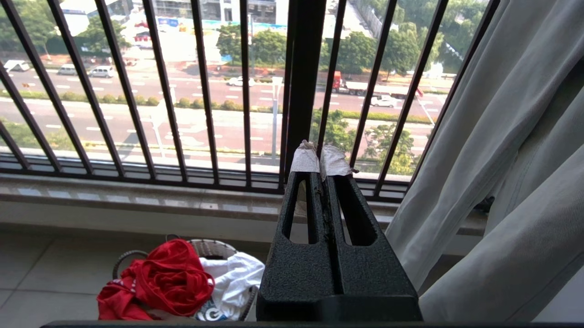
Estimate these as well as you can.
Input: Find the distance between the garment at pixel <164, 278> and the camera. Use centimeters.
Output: About 84.3 centimeters.
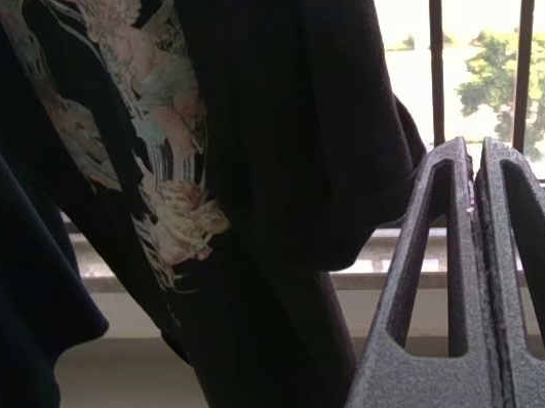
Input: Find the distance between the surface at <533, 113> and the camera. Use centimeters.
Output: About 103.1 centimeters.
